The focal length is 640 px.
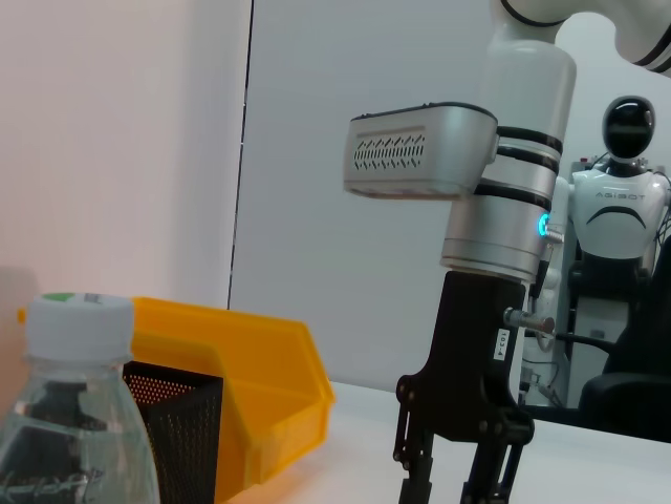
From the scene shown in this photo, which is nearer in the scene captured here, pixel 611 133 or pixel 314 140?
pixel 314 140

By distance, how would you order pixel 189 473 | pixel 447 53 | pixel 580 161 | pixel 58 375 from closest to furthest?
pixel 58 375 → pixel 189 473 → pixel 447 53 → pixel 580 161

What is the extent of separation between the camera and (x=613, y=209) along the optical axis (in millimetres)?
2096

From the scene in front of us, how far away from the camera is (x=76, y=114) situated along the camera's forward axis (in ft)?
2.01

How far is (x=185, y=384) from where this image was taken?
1.275ft

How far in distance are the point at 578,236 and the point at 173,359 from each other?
6.615ft

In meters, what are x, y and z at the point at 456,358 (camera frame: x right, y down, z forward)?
(0.071, 0.058, 0.357)

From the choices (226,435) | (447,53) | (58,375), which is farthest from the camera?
(447,53)

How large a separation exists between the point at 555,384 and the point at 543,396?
0.247 ft

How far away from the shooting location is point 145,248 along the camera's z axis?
0.72 m

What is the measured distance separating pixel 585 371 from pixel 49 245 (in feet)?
6.75

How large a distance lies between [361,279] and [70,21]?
0.44 metres

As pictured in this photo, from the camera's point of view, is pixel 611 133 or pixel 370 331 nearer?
pixel 370 331

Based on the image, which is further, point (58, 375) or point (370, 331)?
point (370, 331)

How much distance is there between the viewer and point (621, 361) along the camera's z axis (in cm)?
172.6

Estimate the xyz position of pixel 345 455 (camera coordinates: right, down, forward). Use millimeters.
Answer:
(15, 180, 576)

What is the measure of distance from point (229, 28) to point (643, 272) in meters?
1.80

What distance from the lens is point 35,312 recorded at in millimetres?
193

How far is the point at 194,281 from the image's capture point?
81.2 cm

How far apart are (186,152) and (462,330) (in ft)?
1.67

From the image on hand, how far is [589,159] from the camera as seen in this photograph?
7.875 ft

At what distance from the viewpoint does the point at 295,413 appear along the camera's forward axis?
479mm

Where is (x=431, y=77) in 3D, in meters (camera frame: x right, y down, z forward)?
(0.127, -0.218, 0.788)
